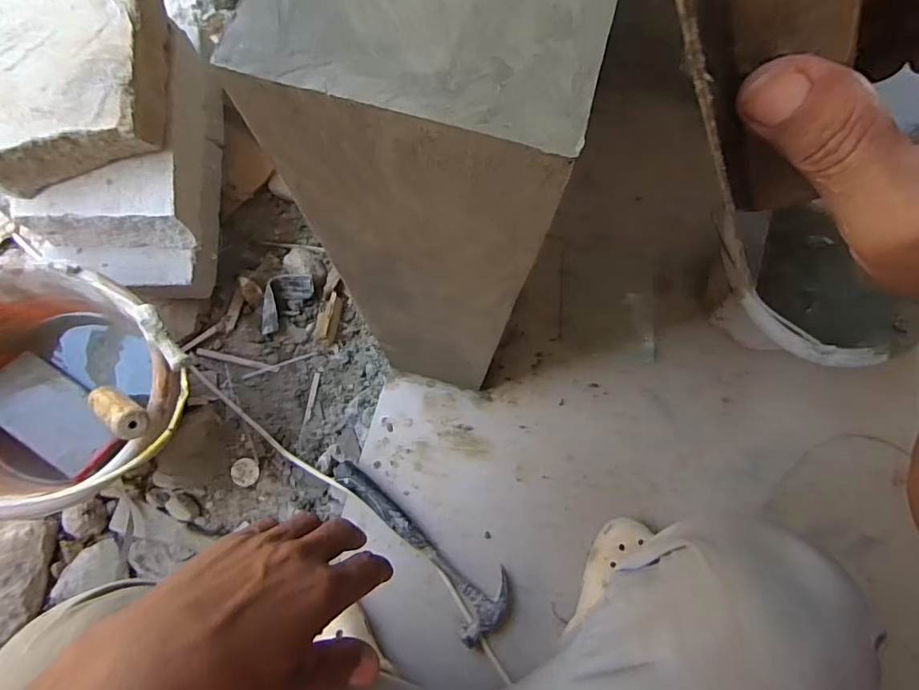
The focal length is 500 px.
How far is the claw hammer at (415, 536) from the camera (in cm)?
63.6
